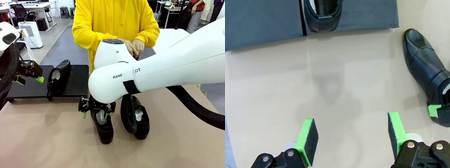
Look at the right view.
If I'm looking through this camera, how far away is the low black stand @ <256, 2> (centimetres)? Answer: The low black stand @ <256, 2> sits about 34.4 centimetres away.
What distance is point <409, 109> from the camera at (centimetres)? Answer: Roughly 43.6 centimetres.
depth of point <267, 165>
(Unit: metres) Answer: It's about 0.094 metres away.
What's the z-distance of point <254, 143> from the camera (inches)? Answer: Maybe 16.4 inches.
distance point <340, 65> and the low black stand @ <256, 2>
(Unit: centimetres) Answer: I'd say 25.2 centimetres.
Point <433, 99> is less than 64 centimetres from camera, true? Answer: Yep.
